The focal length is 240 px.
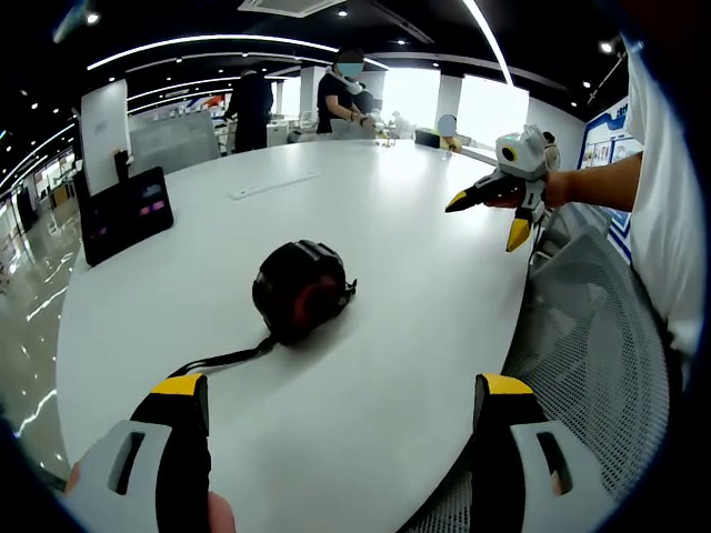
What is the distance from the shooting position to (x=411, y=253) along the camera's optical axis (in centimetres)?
35.7

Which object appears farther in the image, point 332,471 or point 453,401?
point 453,401

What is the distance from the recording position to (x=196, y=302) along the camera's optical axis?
240 millimetres

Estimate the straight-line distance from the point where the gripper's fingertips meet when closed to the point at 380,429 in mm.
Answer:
83

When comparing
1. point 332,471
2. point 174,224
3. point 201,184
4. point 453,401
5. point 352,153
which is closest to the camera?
point 332,471

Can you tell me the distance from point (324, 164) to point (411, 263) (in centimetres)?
60.3

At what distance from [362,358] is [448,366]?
0.087 meters

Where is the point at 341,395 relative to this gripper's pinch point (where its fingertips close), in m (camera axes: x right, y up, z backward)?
(-0.010, -0.047, -0.062)

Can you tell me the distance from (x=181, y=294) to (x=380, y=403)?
26.6 cm

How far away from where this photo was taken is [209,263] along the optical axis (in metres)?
0.300

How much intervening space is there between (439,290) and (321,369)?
0.601 ft

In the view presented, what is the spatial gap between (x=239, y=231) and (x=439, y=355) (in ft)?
1.179

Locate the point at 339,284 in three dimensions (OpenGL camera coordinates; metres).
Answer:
(-0.009, -0.013, -0.218)

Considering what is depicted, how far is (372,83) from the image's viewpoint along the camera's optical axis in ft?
15.613

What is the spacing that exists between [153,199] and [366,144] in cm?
124.7

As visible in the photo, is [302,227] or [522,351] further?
[302,227]

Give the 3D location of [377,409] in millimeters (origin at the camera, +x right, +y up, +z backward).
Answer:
(23, -115, -170)

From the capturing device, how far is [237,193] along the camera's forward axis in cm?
52.1

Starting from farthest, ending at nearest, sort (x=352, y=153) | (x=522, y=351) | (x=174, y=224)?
(x=352, y=153)
(x=174, y=224)
(x=522, y=351)

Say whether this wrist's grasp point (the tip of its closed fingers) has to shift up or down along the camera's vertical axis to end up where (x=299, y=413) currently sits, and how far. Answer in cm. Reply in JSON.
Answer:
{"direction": "down", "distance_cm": 5.7}

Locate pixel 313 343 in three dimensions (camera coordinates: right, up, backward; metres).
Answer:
(-0.034, -0.071, -0.218)

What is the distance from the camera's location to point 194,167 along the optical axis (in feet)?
2.660

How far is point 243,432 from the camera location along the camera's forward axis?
140mm

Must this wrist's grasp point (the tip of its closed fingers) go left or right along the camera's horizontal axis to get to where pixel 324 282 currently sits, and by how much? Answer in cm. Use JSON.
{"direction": "left", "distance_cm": 2.4}

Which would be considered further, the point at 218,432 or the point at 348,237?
the point at 348,237

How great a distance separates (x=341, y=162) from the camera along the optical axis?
2.688 ft

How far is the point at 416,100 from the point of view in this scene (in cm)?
448.5
